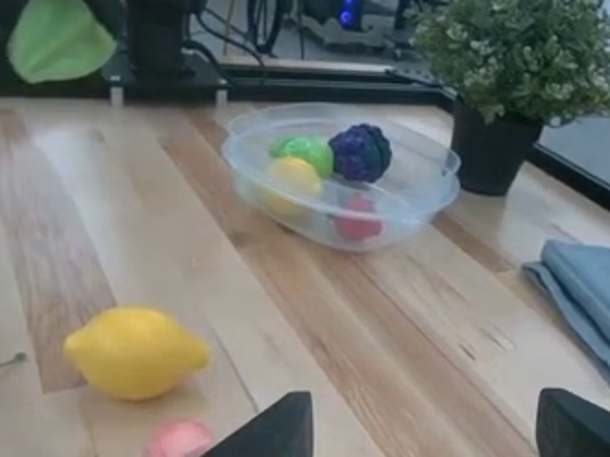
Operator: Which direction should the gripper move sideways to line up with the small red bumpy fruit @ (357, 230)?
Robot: left
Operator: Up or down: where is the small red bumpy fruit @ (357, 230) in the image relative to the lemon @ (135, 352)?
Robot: up
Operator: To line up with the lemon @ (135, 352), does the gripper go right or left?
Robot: left
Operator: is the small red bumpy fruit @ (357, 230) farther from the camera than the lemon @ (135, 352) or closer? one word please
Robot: farther
